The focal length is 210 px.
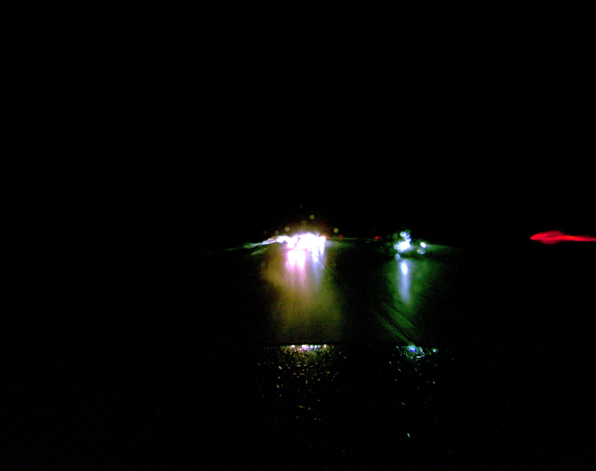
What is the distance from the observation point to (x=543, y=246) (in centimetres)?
1212

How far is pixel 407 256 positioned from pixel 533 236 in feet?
86.4

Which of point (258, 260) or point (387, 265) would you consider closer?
point (387, 265)

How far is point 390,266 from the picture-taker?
34.2ft

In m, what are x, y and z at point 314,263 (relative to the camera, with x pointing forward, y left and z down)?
(12.35, -0.88, 1.54)

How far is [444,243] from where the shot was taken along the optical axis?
67.0 ft

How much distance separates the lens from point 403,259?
42.6 ft

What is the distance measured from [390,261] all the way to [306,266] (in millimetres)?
5084

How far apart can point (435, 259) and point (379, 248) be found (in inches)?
203

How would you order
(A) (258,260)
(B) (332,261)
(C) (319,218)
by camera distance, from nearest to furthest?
(B) (332,261), (A) (258,260), (C) (319,218)

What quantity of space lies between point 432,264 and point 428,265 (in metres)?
0.28

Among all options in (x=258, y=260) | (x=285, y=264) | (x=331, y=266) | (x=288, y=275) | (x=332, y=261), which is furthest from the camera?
(x=258, y=260)

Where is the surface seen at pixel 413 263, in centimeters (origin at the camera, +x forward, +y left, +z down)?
(1131, -619, 137)

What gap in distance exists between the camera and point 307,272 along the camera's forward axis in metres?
9.59

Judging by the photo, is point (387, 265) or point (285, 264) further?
point (285, 264)

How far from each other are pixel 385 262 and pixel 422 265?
1.91 metres

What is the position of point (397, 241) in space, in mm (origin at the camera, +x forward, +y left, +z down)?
(16203, -7593, 305)

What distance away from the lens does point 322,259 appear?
14.7 m

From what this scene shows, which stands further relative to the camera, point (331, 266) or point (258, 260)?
point (258, 260)

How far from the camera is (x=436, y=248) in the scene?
19.4m

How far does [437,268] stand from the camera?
31.5 ft

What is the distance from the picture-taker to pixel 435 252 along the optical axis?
16096mm

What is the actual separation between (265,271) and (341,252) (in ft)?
35.0
